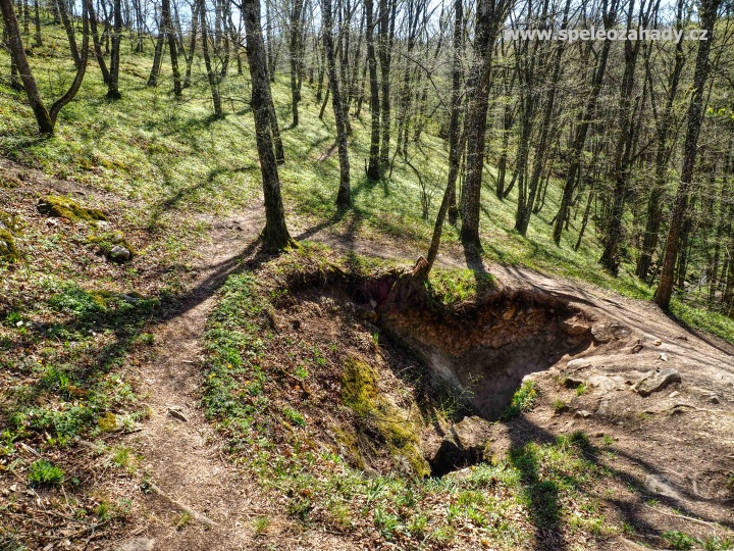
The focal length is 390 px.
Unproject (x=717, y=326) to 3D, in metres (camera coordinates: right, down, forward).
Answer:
(12.53, 1.81, 13.95)

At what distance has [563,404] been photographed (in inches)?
396

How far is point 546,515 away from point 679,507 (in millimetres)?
2148

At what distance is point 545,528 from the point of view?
20.5 feet

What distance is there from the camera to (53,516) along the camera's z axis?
13.3ft

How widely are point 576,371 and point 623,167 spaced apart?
15.0 meters

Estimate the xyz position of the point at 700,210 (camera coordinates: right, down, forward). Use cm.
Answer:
(1543, -299, 1800)

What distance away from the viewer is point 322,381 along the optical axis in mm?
8906

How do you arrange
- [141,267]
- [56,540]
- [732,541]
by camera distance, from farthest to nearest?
[141,267] → [732,541] → [56,540]

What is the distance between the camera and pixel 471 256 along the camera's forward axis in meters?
15.0

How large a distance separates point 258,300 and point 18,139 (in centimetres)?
871

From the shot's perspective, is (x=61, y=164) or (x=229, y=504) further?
(x=61, y=164)

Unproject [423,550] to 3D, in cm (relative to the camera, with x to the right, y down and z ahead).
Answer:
(76, 370, 524)

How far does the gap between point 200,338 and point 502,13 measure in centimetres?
1206

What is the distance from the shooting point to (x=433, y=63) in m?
16.5

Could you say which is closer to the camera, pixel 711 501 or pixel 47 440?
pixel 47 440

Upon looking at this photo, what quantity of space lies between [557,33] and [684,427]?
1852 centimetres

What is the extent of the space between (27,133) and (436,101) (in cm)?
2058

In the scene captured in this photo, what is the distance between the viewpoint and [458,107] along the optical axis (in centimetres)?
1104

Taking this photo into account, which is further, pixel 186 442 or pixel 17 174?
pixel 17 174

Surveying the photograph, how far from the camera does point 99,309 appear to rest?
7.32 metres

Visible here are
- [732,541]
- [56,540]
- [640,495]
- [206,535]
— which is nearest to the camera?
[56,540]

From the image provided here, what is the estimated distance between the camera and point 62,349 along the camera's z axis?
6.12 meters
